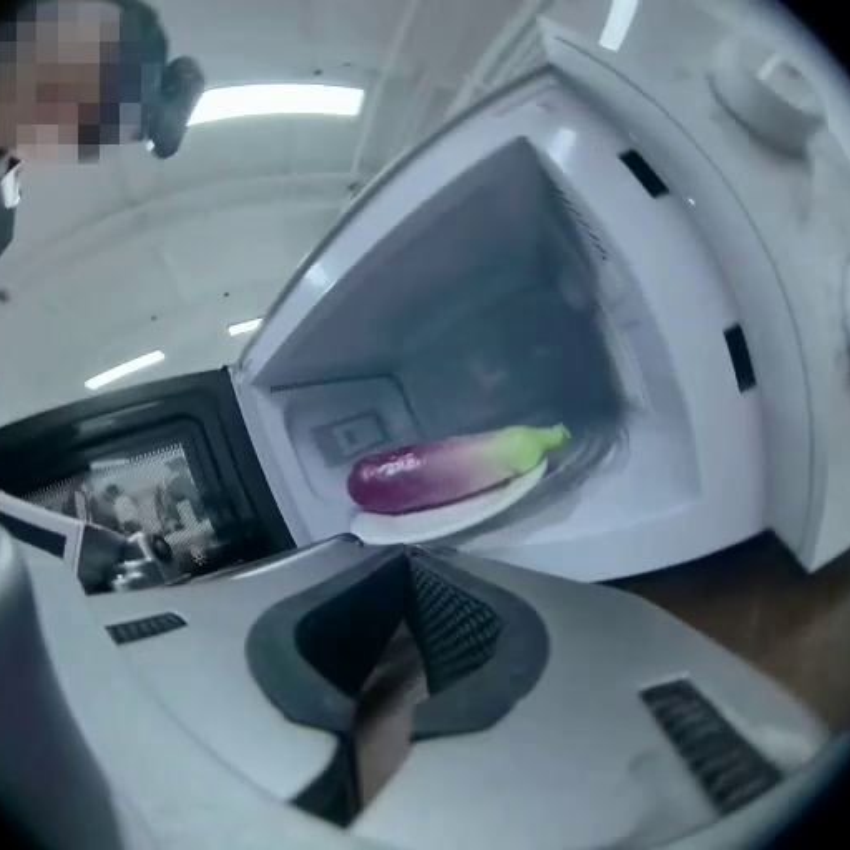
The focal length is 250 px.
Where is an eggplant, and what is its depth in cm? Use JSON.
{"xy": [424, 477], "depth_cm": 15.3}
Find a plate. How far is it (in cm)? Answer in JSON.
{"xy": [420, 527], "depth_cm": 14.6}
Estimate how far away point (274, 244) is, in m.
2.425
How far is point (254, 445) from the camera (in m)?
0.216
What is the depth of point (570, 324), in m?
0.272
